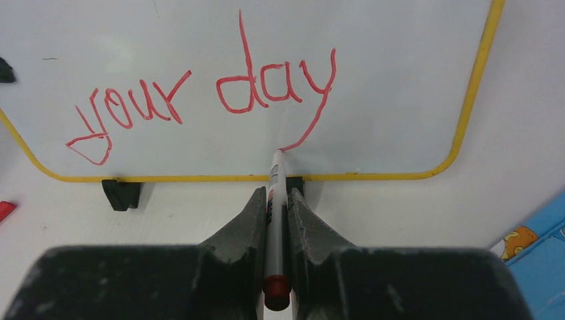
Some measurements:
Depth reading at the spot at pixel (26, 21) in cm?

19.5

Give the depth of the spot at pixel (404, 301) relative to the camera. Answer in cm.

3.0

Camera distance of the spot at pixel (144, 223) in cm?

26.0

